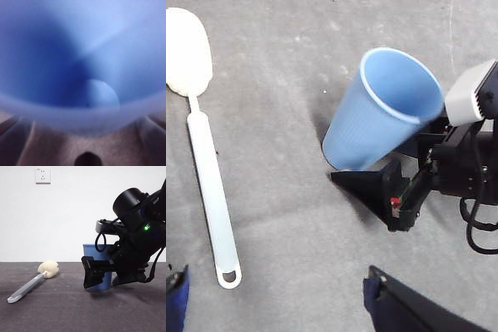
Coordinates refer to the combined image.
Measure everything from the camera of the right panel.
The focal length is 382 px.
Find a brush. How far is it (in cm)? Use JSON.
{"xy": [209, 194], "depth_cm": 32.3}
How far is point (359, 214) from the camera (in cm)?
38.6
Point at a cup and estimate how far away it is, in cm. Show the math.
Position in the image: (381, 109)
Opposite edges: (343, 98), (415, 133)
Span in pixels = √((415 − 343)² + (133 − 98)²) = 80 px
Physical span ≈ 7.0 cm
Distance = focal length × physical span ÷ span in pixels = 382 × 7.0 ÷ 80 = 33.4 cm
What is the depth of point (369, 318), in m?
0.33
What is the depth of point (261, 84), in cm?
42.9
